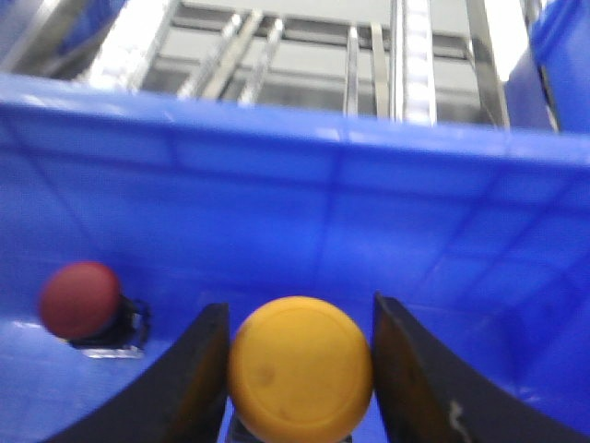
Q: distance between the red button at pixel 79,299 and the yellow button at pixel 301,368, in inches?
6.2
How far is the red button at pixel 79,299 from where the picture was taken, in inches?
8.6
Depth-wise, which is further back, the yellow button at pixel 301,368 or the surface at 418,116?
surface at 418,116
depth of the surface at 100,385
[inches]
10.5
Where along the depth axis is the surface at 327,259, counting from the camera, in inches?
9.9
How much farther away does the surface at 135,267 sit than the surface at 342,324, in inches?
7.2
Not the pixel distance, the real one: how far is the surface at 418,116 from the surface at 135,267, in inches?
10.6
